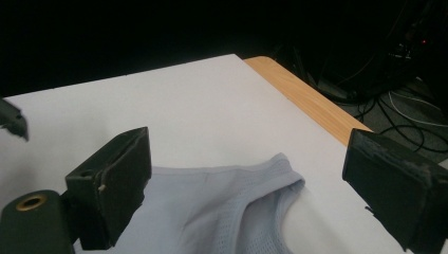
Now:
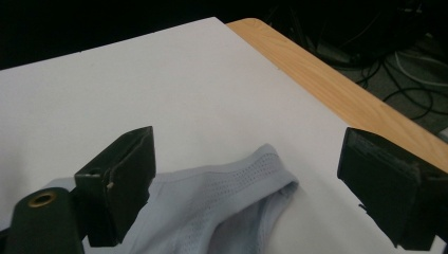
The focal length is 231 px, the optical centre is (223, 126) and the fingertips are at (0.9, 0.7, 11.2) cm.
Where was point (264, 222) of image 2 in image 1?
[279, 209]
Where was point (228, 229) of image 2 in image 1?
[252, 212]
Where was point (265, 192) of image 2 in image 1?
[280, 185]
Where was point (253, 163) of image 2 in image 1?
[270, 166]
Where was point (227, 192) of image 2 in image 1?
[253, 183]
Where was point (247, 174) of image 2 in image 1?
[267, 172]
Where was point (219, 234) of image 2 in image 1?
[247, 214]
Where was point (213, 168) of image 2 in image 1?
[242, 167]
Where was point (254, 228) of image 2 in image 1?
[271, 212]
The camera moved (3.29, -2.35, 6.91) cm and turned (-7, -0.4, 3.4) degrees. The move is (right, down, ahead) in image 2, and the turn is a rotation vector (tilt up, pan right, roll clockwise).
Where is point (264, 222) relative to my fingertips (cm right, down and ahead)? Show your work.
Match in image 1: (279, 209)
Lens distortion: small
With the camera's turn undone = (279, 209) rotated by (7, 0.4, -3.4) degrees = (283, 175)
Shift in y = 175 - 222 = -47 px
Pixels from centre = 175 - 126 = 49 px
Depth = (focal length * move down - pixels from centre * move ahead) / shift = (231 * (-2.35) - 49 * 6.91) / (-47) = (-542.85 - 338.59) / (-47) = -881.44 / (-47) = 18.8 cm
Right of the camera = (x - centre x) * depth / focal length = (264 - 223) * 18.8 / 231 = 3.3 cm
Down from the camera = (y - centre y) * depth / focal length = (222 - 126) * 18.8 / 231 = 7.8 cm
From the fingertips = (right, down, depth) - fingertips = (3.3, 7.8, 18.8) - (0.9, 0.7, 11.2) = (2.4, 7.1, 7.6) cm
Between the fingers? no
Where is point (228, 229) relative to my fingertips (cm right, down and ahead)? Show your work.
Match in image 1: (252, 212)
Lens distortion: small
With the camera's turn undone = (252, 212) rotated by (7, 0.4, -3.4) degrees = (257, 179)
Shift in y = 179 - 229 = -50 px
Pixels from centre = 179 - 126 = 53 px
Depth = (focal length * move down - pixels from centre * move ahead) / shift = (231 * (-2.35) - 53 * 6.91) / (-50) = (-542.85 - 366.23) / (-50) = -909.08 / (-50) = 18.2 cm
Right of the camera = (x - centre x) * depth / focal length = (228 - 223) * 18.2 / 231 = 0.4 cm
Down from the camera = (y - centre y) * depth / focal length = (229 - 126) * 18.2 / 231 = 8.1 cm
From the fingertips = (right, down, depth) - fingertips = (0.4, 8.1, 18.2) - (0.9, 0.7, 11.2) = (-0.5, 7.4, 7.0) cm
Between the fingers? no
